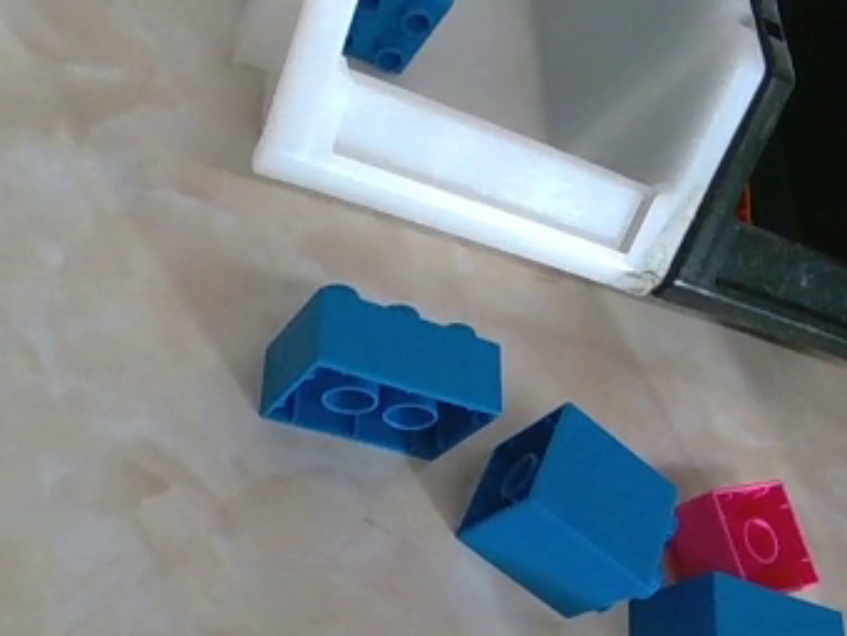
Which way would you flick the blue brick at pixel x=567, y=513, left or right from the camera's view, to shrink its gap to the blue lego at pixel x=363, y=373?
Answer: left
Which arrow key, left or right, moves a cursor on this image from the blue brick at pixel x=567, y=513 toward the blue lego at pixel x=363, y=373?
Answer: left
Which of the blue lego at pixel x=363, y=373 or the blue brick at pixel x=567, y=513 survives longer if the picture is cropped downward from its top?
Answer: the blue brick
